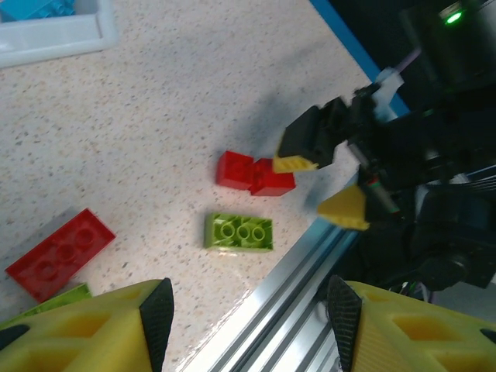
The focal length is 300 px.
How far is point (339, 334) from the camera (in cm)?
9.0
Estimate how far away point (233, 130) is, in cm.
34.6
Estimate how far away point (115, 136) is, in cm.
28.0
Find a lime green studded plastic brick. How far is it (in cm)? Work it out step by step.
Location: (235, 232)
Endpoints: (205, 231), (271, 234)
Size in pixels = √((271 − 205)² + (234 − 231)²) = 66 px
Real size ≈ 6.6 cm
Distance = focal length × real size ÷ size in pixels = 300 × 6.6 ÷ 66 = 30.0 cm
